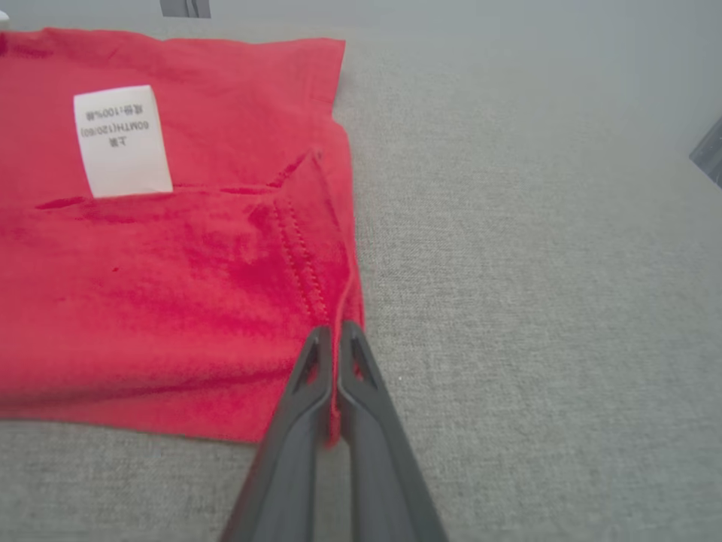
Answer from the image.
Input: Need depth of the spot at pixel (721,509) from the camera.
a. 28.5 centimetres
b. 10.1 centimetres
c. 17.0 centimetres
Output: b
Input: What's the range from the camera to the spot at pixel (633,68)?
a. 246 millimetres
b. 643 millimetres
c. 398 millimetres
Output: b
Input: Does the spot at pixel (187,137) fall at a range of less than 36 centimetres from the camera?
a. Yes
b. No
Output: a
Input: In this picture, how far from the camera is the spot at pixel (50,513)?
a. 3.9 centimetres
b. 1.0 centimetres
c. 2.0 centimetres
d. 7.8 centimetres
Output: d
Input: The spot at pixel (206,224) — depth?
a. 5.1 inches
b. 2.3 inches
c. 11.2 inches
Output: a
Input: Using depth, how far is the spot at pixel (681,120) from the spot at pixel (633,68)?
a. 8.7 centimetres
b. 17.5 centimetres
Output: b
